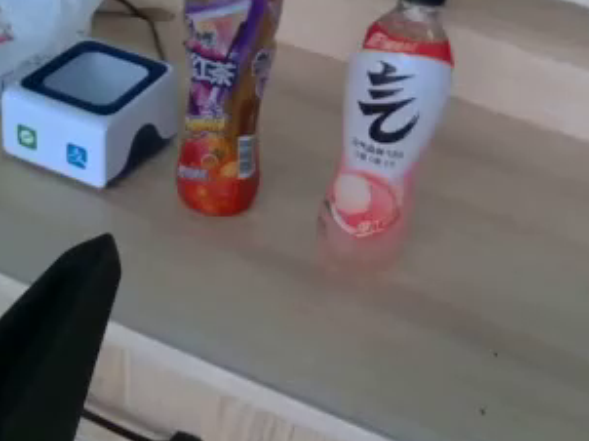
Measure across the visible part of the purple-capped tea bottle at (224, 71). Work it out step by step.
True span ~ 5.4 cm
Edges: (190, 70), (270, 73)
Span in the image = sqrt((270 - 190)**2 + (73 - 70)**2) = 80 px
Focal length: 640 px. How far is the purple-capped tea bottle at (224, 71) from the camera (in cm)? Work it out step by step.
Depth = focal length * true span / span in the image = 640 * 5.4 / 80 = 43.2 cm
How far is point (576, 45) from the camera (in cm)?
65.1
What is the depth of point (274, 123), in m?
0.629
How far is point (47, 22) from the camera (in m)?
0.642
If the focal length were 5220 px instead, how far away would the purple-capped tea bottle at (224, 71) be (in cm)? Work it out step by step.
Depth = focal length * true span / span in the image = 5220 * 5.4 / 80 = 352.4 cm
